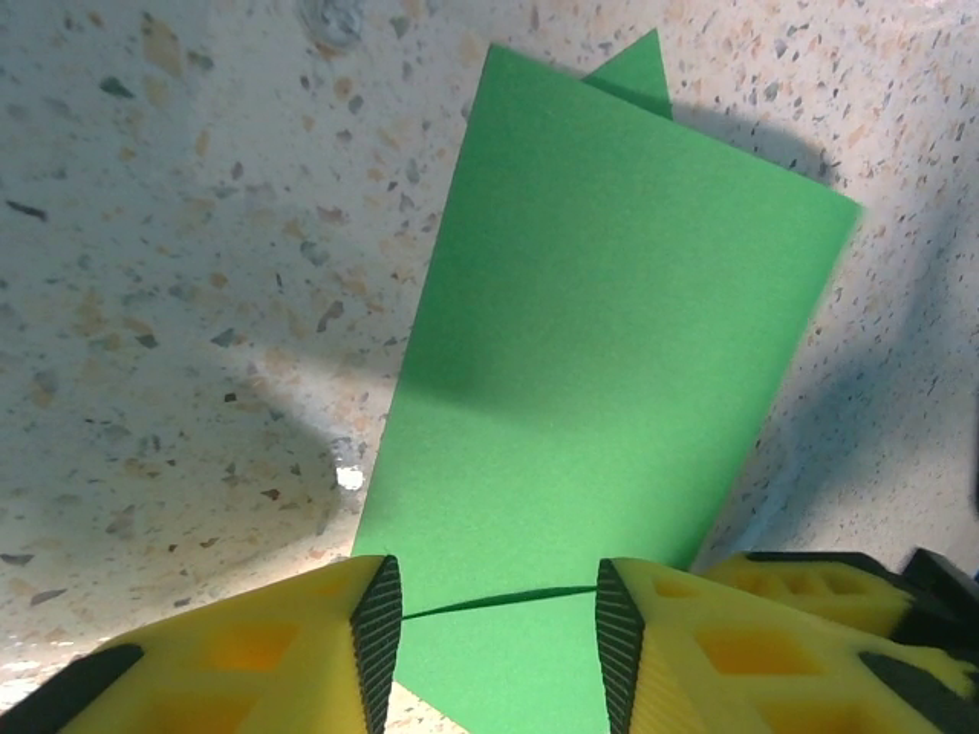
[INFO] fingertip-to-green paper at (514, 669) distance (centimeters): 7
